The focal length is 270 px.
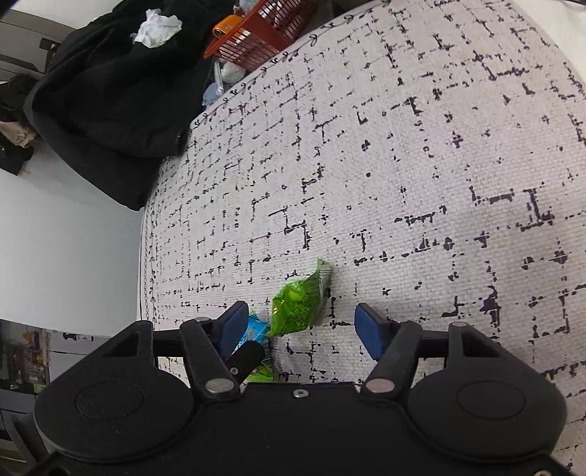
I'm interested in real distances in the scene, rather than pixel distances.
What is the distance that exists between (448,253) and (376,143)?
0.296ft

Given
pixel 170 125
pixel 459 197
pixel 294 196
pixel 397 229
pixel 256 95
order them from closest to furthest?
pixel 459 197, pixel 397 229, pixel 294 196, pixel 256 95, pixel 170 125

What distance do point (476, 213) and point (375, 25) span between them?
198 mm

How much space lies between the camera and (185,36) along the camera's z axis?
0.349 m

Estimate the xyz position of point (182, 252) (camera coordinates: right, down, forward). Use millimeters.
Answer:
(-159, 14, 344)

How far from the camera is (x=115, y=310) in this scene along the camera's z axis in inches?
43.61

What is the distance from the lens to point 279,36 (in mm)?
282

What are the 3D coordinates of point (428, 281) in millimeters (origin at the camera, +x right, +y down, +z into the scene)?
(70, 22, 138)

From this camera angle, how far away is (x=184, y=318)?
0.318m

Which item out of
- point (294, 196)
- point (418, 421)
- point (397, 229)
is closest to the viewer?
point (418, 421)

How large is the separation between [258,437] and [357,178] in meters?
0.171

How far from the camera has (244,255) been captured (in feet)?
0.835

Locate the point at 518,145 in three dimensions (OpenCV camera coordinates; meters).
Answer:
(0.124, -0.055, 0.112)

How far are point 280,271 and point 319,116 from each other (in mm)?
136

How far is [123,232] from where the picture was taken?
1220mm

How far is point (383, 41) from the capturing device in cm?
18.0

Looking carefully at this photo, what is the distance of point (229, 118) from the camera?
1.046 feet

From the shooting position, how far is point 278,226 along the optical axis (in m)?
0.233

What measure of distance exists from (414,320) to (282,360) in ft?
0.365

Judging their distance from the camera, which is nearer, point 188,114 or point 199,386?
point 199,386

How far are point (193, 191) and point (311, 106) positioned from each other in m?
0.197

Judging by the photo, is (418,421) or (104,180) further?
(104,180)

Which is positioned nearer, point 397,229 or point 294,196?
point 397,229
